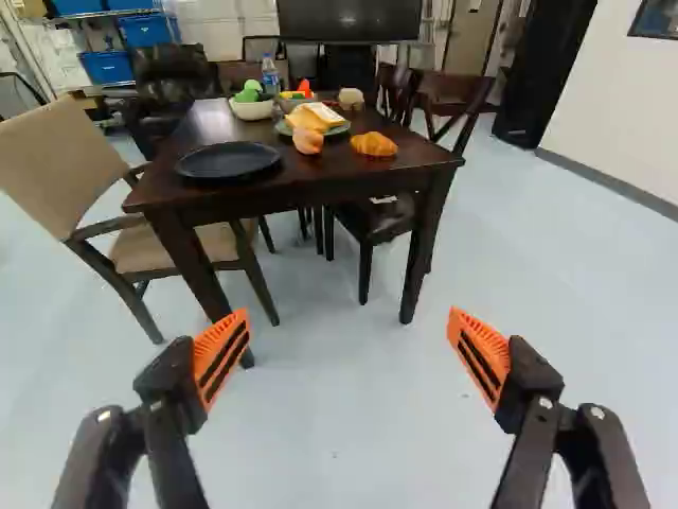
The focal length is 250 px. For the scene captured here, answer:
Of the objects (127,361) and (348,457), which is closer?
(348,457)

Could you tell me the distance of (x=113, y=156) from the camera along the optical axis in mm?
907

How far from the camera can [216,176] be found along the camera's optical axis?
549 mm

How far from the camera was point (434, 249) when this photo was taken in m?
1.533

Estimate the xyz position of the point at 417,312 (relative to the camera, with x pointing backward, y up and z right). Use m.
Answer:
(-1.181, -0.216, 0.323)

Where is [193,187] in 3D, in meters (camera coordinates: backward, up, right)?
(-0.554, 0.173, -0.341)

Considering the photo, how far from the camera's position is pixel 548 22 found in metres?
2.390

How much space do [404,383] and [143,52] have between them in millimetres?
3640

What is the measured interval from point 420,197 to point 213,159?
58.4 cm

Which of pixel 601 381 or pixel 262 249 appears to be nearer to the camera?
pixel 601 381

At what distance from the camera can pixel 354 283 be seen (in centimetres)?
130.8

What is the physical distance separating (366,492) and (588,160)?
3.326 metres

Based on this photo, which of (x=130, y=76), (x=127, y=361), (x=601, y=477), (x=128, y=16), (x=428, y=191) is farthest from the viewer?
(x=130, y=76)

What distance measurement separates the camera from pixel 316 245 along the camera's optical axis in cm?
149.7

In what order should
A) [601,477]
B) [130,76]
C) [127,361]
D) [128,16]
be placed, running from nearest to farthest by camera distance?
[601,477] < [127,361] < [128,16] < [130,76]

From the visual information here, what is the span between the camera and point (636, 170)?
2.106m

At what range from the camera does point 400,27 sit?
2.970 m

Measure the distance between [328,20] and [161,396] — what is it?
148.86 inches

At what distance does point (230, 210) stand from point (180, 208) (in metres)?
0.098

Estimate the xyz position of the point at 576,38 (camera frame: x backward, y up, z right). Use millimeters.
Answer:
(-2239, 2123, 2131)

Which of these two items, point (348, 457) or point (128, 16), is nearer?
point (348, 457)

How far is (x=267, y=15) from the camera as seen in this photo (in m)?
3.006

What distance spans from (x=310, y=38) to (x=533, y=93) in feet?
8.357
